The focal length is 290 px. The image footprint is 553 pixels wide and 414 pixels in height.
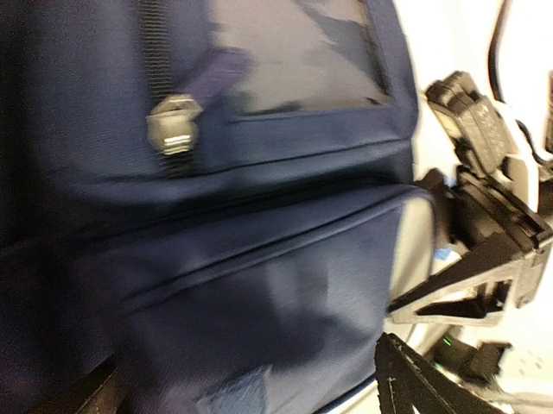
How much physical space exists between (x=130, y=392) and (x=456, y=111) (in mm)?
173

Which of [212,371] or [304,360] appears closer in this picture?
[212,371]

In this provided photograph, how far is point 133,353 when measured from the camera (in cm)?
7.0

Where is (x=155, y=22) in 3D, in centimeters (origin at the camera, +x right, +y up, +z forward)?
(-3.7, 5.8, 7.8)

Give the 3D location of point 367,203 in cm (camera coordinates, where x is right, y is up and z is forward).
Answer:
(4.2, -0.1, 12.2)

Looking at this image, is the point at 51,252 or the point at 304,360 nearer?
the point at 51,252

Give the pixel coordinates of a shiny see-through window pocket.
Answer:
[294,52]

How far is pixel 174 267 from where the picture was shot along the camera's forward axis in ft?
0.265

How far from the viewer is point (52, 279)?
71mm

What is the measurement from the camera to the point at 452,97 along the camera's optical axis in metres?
0.123

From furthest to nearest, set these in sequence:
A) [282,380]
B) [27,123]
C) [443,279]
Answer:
[443,279] → [282,380] → [27,123]

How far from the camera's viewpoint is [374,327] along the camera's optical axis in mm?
139

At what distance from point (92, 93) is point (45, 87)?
0.049 feet

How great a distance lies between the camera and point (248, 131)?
0.323 ft

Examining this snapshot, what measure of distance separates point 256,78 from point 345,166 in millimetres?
53

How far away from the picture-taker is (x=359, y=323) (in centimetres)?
12.9

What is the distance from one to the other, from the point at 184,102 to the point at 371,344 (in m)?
0.148

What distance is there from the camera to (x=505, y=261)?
11.3cm
